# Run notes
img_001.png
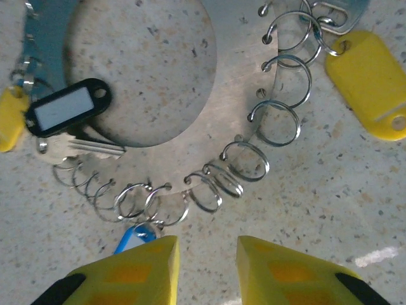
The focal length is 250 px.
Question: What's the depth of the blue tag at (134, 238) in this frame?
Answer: I'd say 0.148 m.

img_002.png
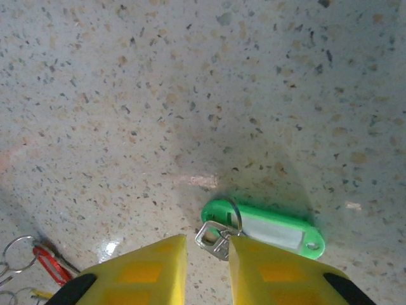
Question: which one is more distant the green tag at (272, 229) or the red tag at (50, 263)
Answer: The red tag is the farther one.

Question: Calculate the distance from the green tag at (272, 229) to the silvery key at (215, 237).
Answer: Roughly 0.027 m.

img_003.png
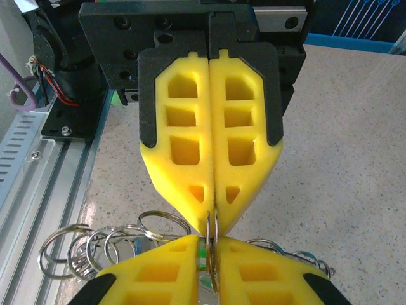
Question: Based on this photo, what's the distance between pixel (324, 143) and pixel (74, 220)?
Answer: 0.389 m

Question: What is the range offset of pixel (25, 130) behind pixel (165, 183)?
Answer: Looks like 0.269 m.

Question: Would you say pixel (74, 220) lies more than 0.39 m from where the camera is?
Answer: No

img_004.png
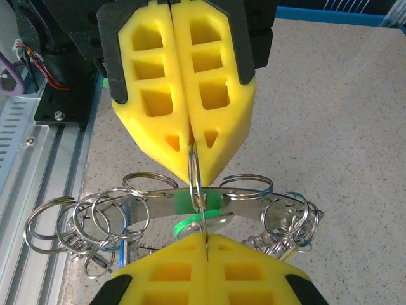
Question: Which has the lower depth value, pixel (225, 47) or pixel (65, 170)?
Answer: Pixel (225, 47) is nearer the lens.

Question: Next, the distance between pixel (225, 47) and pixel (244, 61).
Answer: ~0.008 m

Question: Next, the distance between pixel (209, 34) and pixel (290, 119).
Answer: Looks like 0.353 m.

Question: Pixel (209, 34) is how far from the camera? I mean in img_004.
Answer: Looks like 0.093 m.

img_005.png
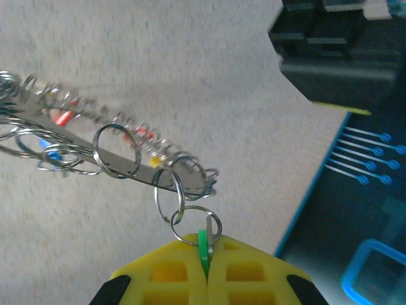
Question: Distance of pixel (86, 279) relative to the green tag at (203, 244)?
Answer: I get 0.338 m.

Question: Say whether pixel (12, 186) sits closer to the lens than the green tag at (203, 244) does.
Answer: No

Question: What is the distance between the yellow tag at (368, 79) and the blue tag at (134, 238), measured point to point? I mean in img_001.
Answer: The distance is about 0.144 m.

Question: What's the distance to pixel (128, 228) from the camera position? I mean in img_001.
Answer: About 0.150 m.

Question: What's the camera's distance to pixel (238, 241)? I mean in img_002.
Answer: Its depth is about 0.083 m.

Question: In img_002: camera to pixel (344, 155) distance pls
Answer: It's 0.077 m away.

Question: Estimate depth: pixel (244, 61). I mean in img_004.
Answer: Depth: 0.087 m.

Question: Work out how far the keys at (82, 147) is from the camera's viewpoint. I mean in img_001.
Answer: Around 0.138 m.

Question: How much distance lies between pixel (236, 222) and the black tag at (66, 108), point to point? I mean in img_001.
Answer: About 0.109 m apart.

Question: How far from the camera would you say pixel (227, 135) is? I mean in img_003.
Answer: I'd estimate 0.087 m.

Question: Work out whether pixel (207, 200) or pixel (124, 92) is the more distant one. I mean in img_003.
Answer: Pixel (124, 92).

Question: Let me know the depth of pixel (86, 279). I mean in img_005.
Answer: I'd say 0.340 m.

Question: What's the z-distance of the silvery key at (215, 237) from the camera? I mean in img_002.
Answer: It's 0.111 m away.

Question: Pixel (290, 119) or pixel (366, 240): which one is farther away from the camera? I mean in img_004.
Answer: It would be pixel (290, 119).

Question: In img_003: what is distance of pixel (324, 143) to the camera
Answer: 0.416 m or so.

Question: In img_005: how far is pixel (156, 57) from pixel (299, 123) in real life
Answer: They're about 0.330 m apart.

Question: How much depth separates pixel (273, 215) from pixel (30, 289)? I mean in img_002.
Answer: Looks like 0.147 m.

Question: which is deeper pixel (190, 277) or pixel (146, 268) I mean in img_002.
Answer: Pixel (190, 277) is deeper.

